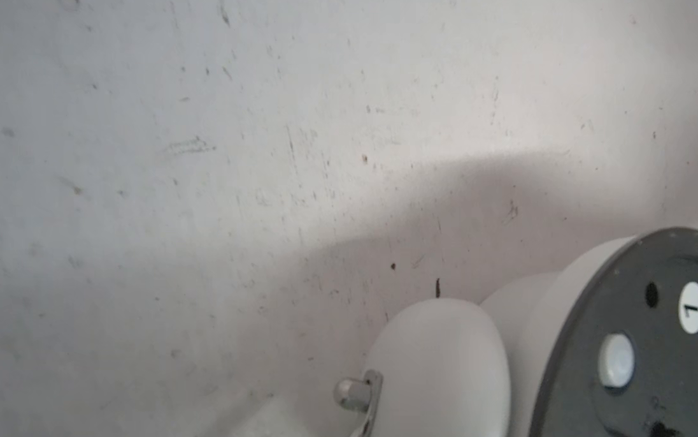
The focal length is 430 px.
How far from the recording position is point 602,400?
8.3 centimetres

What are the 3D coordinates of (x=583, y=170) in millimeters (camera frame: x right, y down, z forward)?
(97, -18, 173)

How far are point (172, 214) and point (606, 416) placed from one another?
108mm

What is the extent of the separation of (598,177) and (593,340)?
4.54 inches

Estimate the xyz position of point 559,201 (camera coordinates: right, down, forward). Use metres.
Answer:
(0.084, -0.006, 0.164)

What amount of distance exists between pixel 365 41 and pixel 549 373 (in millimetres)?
102

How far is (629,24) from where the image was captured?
19.9 cm

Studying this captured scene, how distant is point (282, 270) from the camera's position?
115mm

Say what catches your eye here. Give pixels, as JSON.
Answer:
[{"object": "white bell", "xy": [430, 411]}]

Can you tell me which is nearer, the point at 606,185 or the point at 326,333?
the point at 326,333

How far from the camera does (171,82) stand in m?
0.11

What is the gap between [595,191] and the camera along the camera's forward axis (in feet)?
0.57

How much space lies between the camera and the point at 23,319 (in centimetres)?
9.2

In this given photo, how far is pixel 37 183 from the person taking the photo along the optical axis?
9.8cm

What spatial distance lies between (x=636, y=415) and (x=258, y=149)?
0.11 meters

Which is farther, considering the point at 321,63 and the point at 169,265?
the point at 321,63

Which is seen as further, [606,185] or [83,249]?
[606,185]

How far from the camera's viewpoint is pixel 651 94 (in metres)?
0.20
